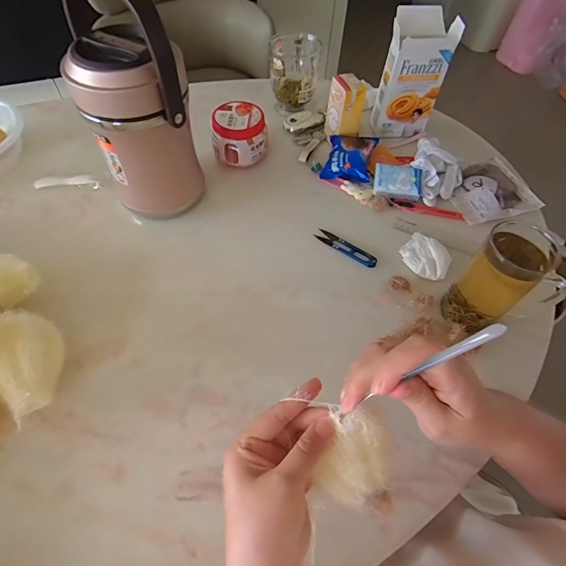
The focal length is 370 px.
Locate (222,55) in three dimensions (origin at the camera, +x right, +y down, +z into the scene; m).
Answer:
(-0.218, -0.820, 1.339)

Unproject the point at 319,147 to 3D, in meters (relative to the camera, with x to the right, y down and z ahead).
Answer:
(0.066, -0.244, 0.670)

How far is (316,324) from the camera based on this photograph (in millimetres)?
474

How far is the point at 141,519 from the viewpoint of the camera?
0.36m

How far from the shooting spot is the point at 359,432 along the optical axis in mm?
273

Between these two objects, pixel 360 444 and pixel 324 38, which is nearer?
pixel 360 444

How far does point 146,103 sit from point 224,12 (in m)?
1.05

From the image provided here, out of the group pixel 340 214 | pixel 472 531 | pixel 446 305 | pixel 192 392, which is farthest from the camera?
pixel 340 214

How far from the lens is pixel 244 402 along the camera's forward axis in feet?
1.39

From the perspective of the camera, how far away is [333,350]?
0.45m

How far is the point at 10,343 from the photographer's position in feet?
1.25

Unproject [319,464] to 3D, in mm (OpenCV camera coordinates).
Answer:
(27, 135, 275)

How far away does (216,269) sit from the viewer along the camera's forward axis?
528 mm

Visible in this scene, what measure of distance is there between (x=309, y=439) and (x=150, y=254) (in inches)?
14.81

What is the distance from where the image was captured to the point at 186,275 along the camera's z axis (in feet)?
1.71

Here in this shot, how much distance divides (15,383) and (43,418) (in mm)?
57

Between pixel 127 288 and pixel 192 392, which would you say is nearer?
pixel 192 392

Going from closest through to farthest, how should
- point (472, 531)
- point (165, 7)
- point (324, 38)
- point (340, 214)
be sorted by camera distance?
point (472, 531) < point (340, 214) < point (165, 7) < point (324, 38)

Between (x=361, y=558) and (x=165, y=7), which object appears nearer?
(x=361, y=558)

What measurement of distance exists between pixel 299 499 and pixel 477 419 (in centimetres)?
13.3

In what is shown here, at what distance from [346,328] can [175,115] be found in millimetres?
332

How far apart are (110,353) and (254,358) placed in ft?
0.57

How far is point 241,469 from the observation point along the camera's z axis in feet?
0.86
